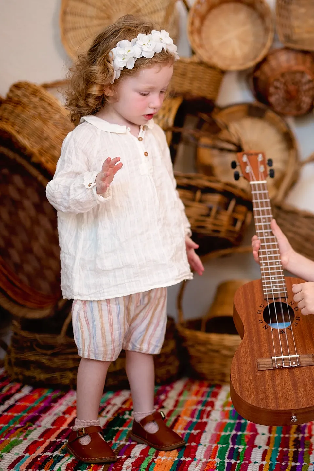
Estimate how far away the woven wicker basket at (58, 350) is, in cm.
220.5
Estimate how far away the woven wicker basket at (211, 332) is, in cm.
228.1
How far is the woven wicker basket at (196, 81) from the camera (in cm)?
226.5
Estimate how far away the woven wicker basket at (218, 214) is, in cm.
221.7
